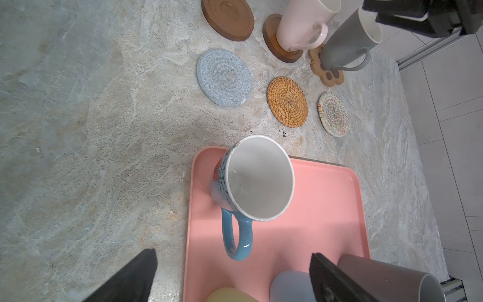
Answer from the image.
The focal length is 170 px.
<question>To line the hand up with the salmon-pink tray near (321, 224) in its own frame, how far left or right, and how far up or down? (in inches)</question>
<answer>right 6.9 inches and down 6.5 inches</answer>
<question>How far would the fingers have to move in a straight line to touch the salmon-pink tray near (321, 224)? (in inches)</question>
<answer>11.9 inches</answer>
